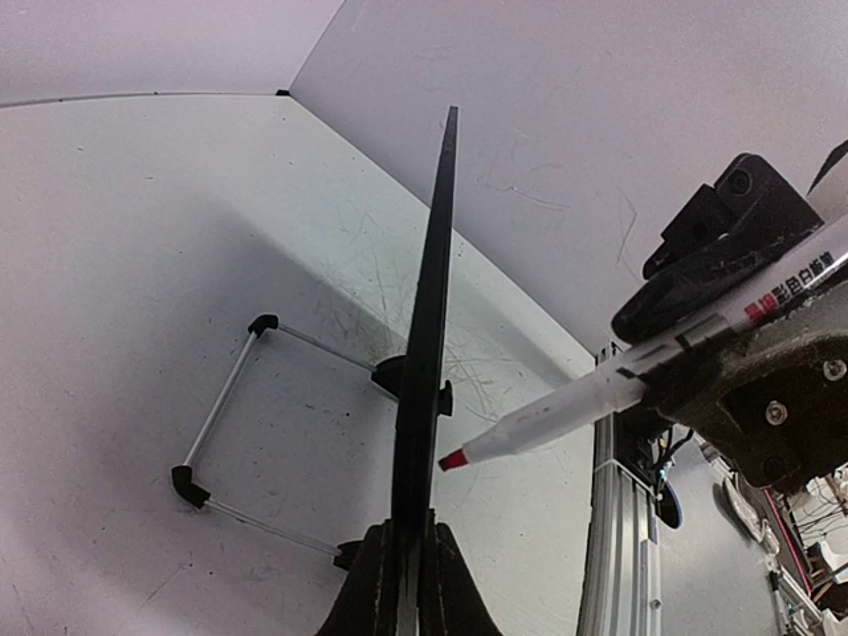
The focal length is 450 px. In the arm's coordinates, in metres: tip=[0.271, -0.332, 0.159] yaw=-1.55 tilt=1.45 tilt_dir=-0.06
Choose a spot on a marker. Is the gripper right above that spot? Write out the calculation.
Marker: pixel (614, 387)
Going straight down, the gripper lands at: (414, 538)
Offset right in the picture ≈ 0.005 m
Offset up in the picture ≈ 0.004 m
Picture right, in the arm's axes = (cos(yaw), sin(yaw)) = (cos(-1.55), sin(-1.55)) = (0.021, -1.000)
Picture up, in the arm's axes = (-sin(yaw), cos(yaw)) = (1.000, 0.021)
Move = offset right · picture right + offset up · picture up = 0.005 · (0.021, -1.000) + 0.004 · (1.000, 0.021) = (0.004, -0.005) m
Goal = tip + move = (0.271, -0.332) + (0.004, -0.005) = (0.275, -0.337) m
Length of the move = √(0.004² + (-0.005)²) = 0.006 m
Lined up (within 0.02 m)? 0.006 < 0.02, so yes
